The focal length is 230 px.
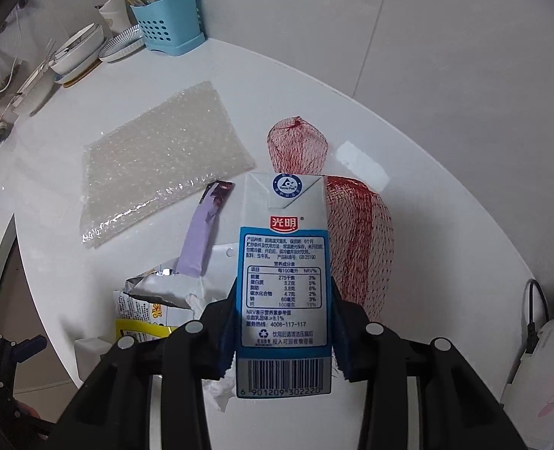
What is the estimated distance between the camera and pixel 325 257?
10.2 centimetres

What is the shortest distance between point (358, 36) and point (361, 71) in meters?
0.049

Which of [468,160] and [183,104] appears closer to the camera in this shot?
[468,160]

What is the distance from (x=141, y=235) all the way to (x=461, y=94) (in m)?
0.369

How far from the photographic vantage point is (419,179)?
239 millimetres

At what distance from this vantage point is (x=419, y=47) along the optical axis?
14.9 cm

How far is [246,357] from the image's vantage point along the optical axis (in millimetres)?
84

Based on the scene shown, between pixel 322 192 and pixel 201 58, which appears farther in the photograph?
pixel 201 58

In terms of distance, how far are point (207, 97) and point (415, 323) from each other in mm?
376

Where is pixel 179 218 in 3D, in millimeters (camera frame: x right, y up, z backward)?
(-102, 7, -229)

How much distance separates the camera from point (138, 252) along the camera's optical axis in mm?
219

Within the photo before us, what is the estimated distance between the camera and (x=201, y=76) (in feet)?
0.986

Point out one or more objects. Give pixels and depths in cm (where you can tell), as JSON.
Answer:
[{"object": "blue-and-white milk carton", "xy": [283, 283], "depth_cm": 9.7}, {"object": "red mesh net bag", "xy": [353, 237]}]

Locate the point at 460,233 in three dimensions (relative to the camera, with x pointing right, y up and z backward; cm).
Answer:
(22.1, -1.0, -21.8)

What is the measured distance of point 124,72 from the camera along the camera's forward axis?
1.085 feet

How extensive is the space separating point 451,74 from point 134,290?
1.288 ft

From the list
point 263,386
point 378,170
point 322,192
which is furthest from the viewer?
point 378,170

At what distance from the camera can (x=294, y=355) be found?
86mm
